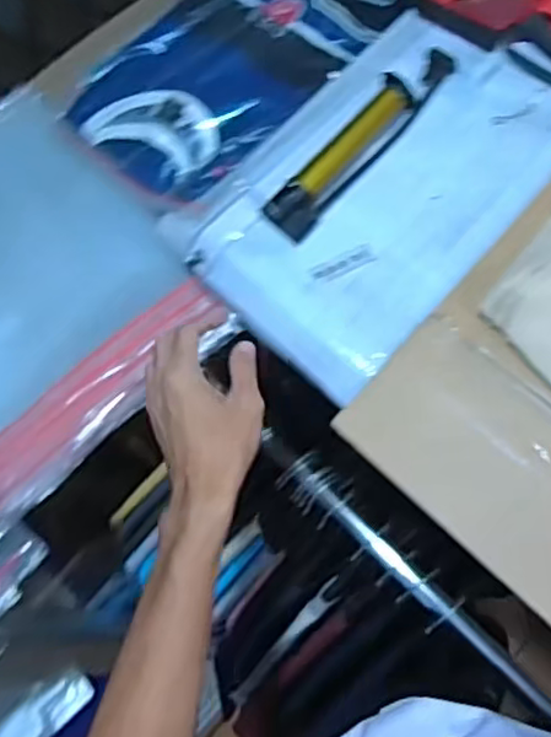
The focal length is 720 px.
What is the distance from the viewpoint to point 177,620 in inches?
20.16

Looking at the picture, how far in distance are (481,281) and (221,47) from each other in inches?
17.11

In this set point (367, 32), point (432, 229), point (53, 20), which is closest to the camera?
point (432, 229)

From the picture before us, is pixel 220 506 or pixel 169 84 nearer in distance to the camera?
pixel 220 506

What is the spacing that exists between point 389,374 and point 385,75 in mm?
300

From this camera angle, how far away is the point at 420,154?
26.52 inches

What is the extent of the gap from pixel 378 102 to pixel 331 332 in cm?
23.3

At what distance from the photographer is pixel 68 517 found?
1.118 metres

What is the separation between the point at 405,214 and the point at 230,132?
233 mm

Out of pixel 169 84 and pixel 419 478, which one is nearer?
pixel 419 478

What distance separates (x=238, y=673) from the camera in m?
0.914

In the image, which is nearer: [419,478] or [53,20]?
[419,478]

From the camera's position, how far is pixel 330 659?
82.0 cm

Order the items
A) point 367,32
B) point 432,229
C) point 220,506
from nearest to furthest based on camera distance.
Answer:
point 220,506 → point 432,229 → point 367,32

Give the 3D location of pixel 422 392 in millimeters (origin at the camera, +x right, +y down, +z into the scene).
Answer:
(122, 18, 589)

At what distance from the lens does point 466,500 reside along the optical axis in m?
0.575

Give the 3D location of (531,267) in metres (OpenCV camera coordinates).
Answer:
(0.214, -0.084, 0.571)

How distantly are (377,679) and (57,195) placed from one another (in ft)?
2.128

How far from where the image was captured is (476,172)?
65.8 centimetres

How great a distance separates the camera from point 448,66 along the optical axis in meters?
0.683

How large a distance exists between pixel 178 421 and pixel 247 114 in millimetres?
379

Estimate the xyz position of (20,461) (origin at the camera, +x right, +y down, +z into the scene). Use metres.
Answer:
(-0.214, 0.072, 0.705)

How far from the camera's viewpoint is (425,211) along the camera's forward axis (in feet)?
2.167
